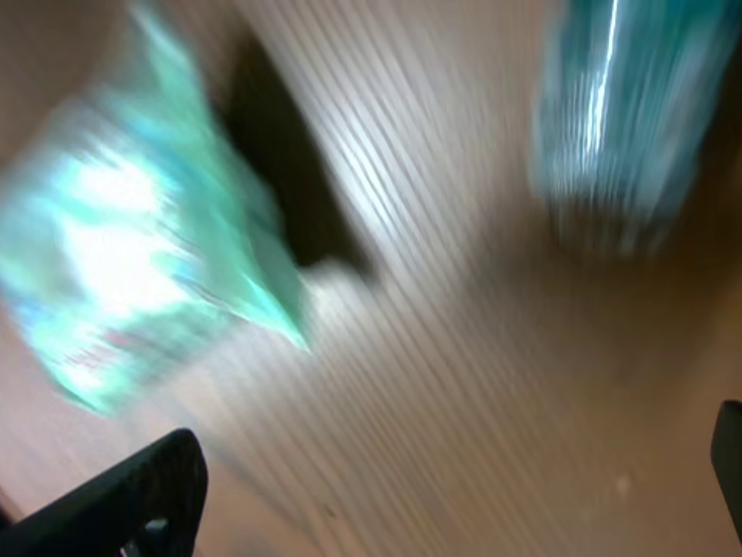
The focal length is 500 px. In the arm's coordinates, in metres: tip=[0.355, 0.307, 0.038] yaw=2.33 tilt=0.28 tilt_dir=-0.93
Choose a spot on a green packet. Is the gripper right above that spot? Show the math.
Green packet: at (122, 232)
Where the gripper would land: (493, 334)
Gap right in the image ≈ -0.089 m
Gap up in the image ≈ 0.030 m
Image right, in the arm's axes = (cos(yaw), sin(yaw)) = (cos(2.33), sin(2.33)) = (-0.688, 0.725)
Image up, in the arm's axes = (-sin(yaw), cos(yaw)) = (-0.725, -0.688)
Move = gap right * image right + gap up * image up = -0.089 * (-0.688, 0.725) + 0.030 * (-0.725, -0.688) = (0.039, -0.085) m
New position = tip + move = (0.355, 0.307) + (0.039, -0.085) = (0.394, 0.222) m
Distance to move = sqrt(0.039^2 + (-0.085)^2) = 0.094 m
Lined up (within 0.02 m)? 0.094 >= 0.02, so no
